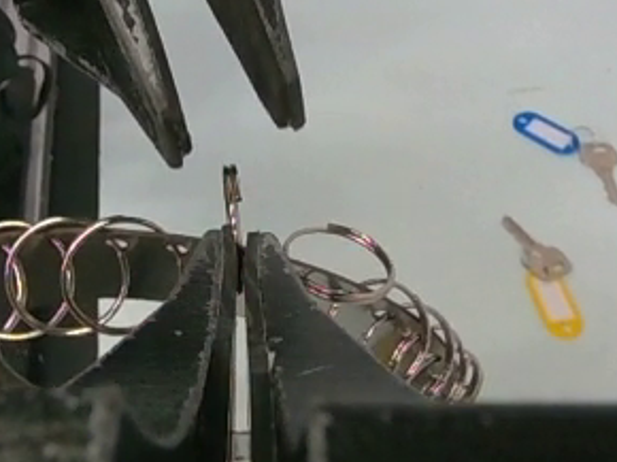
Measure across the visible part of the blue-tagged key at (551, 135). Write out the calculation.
Physical span ≈ 4.7 cm
Edge pixels: (514, 117), (577, 148)
Span in pixels = √((577 - 514)² + (148 - 117)²) = 70 px
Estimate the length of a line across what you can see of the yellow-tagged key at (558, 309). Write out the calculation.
Physical span ≈ 3.6 cm
Edge pixels: (544, 282), (572, 337)
Span in pixels = √((572 - 544)² + (337 - 282)²) = 62 px
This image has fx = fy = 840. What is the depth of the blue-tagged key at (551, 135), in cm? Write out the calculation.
Depth = focal length · physical span / span in pixels = 840 · 4.7 / 70 = 56.4 cm
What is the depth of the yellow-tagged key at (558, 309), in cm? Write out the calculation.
Depth = focal length · physical span / span in pixels = 840 · 3.6 / 62 = 48.8 cm
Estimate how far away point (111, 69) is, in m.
0.17
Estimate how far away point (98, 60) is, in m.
0.18
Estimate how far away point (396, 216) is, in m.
0.54
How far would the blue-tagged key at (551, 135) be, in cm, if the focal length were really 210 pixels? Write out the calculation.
Depth = focal length · physical span / span in pixels = 210 · 4.7 / 70 = 14.1 cm
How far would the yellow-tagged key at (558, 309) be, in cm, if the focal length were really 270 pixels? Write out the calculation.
Depth = focal length · physical span / span in pixels = 270 · 3.6 / 62 = 15.7 cm
